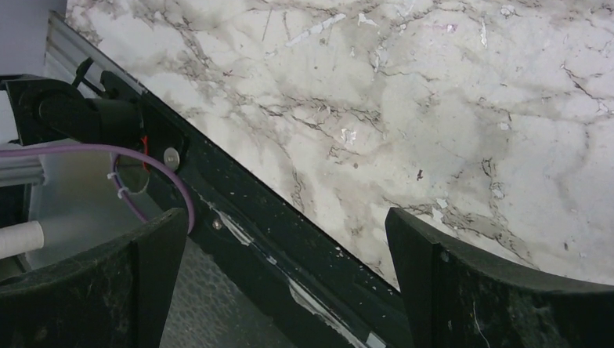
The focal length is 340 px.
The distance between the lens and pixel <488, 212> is 24.0 cm.
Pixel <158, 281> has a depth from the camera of 11.8 cm.
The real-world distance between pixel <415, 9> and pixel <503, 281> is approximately 23.1 cm.
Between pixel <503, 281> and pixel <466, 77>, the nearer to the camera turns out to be pixel <503, 281>.
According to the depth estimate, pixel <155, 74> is 42.0 cm from the camera.
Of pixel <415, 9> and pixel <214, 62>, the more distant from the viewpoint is pixel <214, 62>.
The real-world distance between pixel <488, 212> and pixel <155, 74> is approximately 39.6 cm.
